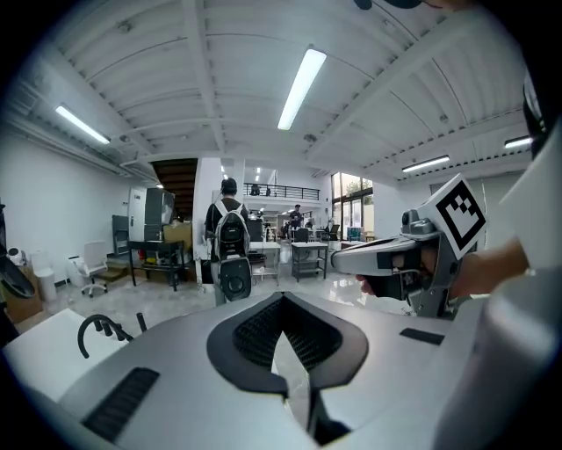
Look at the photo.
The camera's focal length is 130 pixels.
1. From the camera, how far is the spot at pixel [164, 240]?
The spot at pixel [164, 240] sits about 7.3 feet away.
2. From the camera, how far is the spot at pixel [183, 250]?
The spot at pixel [183, 250] sits about 7.6 feet away.
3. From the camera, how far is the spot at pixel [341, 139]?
The spot at pixel [341, 139] sits about 7.7 feet away.
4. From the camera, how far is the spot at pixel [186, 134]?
The spot at pixel [186, 134] sits about 6.7 feet away.
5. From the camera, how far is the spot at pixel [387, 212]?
The spot at pixel [387, 212] sits about 14.7 feet away.
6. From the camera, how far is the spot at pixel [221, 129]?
The spot at pixel [221, 129] sits about 6.7 feet away.
